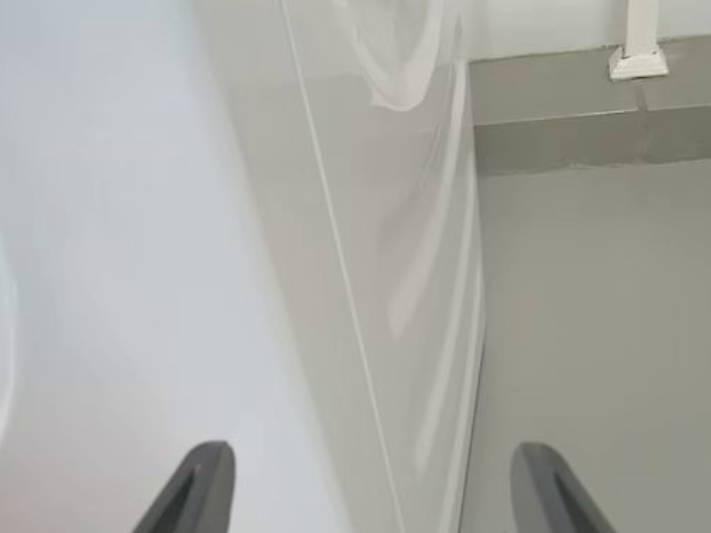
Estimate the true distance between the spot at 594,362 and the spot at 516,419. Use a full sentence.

Taking depth into account, the spot at 594,362 and the spot at 516,419 are 11.1 centimetres apart.

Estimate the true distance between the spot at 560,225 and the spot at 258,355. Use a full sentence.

Taking depth into account, the spot at 560,225 and the spot at 258,355 are 77.1 centimetres apart.

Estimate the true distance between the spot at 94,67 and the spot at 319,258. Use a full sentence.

Taking depth into account, the spot at 94,67 and the spot at 319,258 are 8.8 centimetres apart.

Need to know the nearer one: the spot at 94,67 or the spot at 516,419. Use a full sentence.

Of the spot at 94,67 and the spot at 516,419, the lower depth value goes to the spot at 94,67.

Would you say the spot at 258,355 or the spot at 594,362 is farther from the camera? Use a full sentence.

Checking the spot at 258,355 against the spot at 594,362, the farther from the camera turns out to be the spot at 594,362.

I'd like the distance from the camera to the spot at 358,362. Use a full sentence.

Measured from the camera, the spot at 358,362 is 26.9 centimetres away.

